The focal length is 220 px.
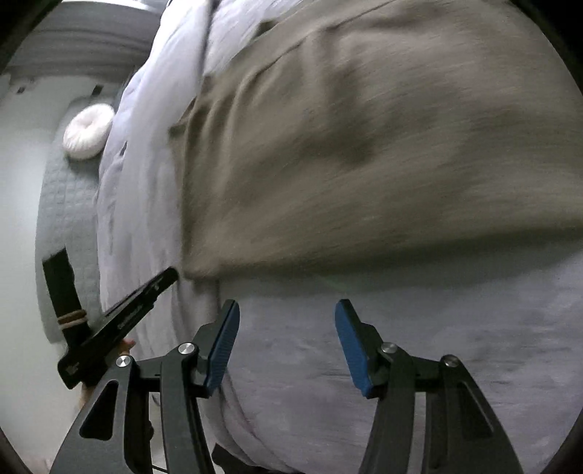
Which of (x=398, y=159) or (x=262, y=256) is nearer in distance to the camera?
(x=398, y=159)

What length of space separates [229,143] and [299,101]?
9.8 cm

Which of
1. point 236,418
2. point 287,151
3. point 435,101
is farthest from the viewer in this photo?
point 236,418

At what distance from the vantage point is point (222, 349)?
0.085 m

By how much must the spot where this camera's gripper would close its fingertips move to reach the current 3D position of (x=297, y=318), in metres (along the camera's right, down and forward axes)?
(0.009, 0.026, 0.061)

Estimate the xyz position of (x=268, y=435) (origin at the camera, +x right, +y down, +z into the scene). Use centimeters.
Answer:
(-2.2, 23.2, 20.2)

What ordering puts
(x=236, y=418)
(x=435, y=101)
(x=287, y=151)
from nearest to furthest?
(x=435, y=101)
(x=287, y=151)
(x=236, y=418)

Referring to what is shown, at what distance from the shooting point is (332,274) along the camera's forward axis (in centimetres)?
16.9

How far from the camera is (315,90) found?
0.529 ft

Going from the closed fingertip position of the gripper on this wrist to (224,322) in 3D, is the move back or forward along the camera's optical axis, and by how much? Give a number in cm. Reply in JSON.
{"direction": "back", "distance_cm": 3.1}

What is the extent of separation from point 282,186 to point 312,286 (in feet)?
0.284

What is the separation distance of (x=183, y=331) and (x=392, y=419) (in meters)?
0.306

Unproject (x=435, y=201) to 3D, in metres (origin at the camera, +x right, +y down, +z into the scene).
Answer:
(0.089, -0.027, 0.110)

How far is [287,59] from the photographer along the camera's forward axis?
17.9 centimetres

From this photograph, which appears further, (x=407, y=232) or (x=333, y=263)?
(x=333, y=263)

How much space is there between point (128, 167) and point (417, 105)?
64.6 cm

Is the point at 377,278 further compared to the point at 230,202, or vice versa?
the point at 230,202

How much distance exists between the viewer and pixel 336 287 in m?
0.169

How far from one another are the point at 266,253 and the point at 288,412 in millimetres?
176

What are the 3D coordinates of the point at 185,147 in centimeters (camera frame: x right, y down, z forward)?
(-14.8, -14.6, 28.1)

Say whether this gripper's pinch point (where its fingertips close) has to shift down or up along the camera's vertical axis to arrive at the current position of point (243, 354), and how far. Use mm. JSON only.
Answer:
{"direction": "down", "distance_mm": 87}

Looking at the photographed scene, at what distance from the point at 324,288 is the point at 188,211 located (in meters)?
0.207

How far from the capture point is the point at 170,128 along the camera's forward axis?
0.308m

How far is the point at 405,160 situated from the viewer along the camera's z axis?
0.121 meters

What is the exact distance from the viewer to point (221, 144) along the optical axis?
0.240 metres

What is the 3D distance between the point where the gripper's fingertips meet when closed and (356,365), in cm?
5.9

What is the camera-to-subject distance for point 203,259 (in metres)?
0.250
